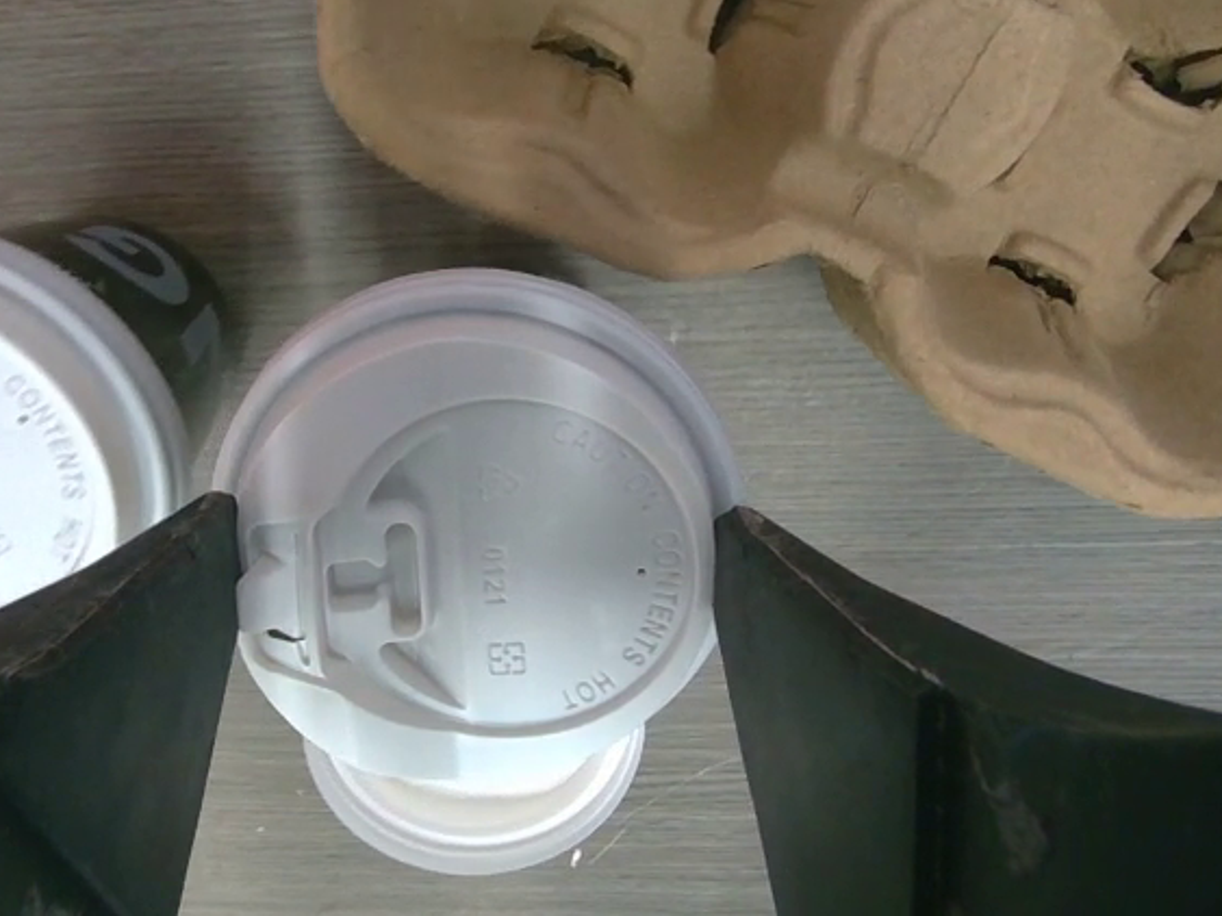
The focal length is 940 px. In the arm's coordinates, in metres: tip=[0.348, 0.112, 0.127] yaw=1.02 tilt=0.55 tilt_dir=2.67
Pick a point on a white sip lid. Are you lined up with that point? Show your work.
White sip lid: pixel (478, 472)
Spot straight below the gripper: (477, 520)
Offset right in the image: about 0.000 m
Offset up in the image: about 0.011 m
Image right, in the arm's axes = (cos(yaw), sin(yaw)) = (cos(1.02), sin(1.02)) = (0.523, 0.852)
Image up, in the arm's axes = (-sin(yaw), cos(yaw)) = (-0.852, 0.523)
Move = offset right * image right + offset up * image up = 0.000 * (0.523, 0.852) + 0.011 * (-0.852, 0.523) = (-0.009, 0.006) m
New position = tip + move = (0.348, 0.112) + (-0.009, 0.006) = (0.339, 0.118) m
Length of the move = sqrt((-0.009)^2 + 0.006^2) = 0.011 m
Lined up (within 0.02 m)? 0.011 < 0.02, so yes
